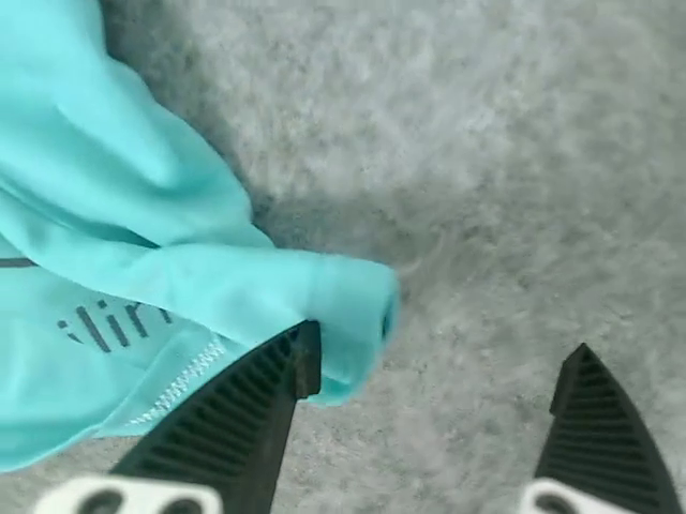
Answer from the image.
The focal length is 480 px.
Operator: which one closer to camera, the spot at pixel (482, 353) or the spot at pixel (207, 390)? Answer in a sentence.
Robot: Out of the spot at pixel (482, 353) and the spot at pixel (207, 390), closest to the camera is the spot at pixel (207, 390).
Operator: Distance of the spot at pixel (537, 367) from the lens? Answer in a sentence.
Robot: The camera sees the spot at pixel (537, 367) at a depth of 0.181 m.
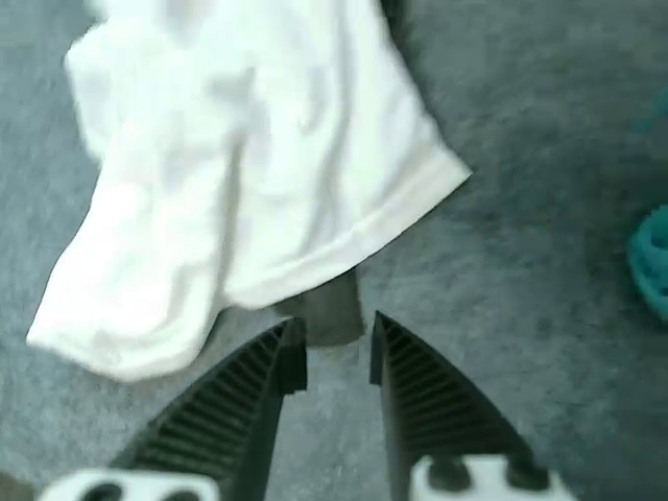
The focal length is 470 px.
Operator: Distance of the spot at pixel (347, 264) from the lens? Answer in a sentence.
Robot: The camera sees the spot at pixel (347, 264) at a depth of 0.249 m.
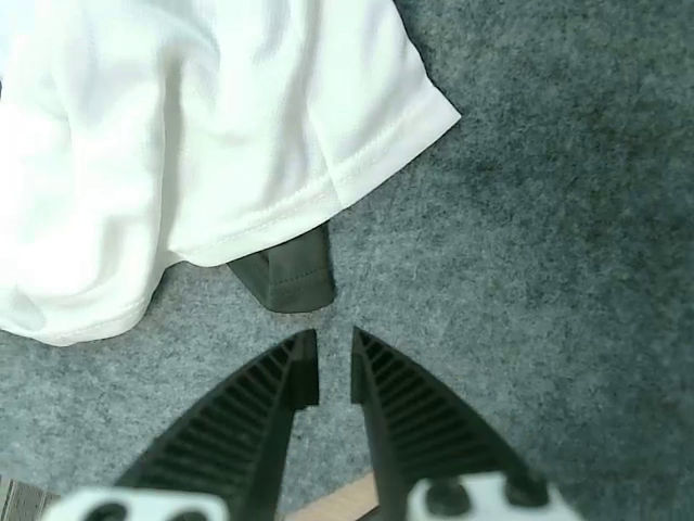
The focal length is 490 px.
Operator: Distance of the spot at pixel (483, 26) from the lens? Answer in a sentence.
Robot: The camera sees the spot at pixel (483, 26) at a depth of 0.209 m.
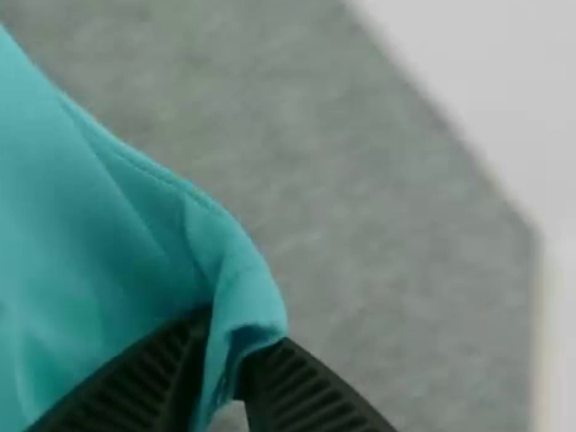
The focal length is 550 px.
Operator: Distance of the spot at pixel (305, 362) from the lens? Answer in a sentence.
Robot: The camera sees the spot at pixel (305, 362) at a depth of 0.110 m.
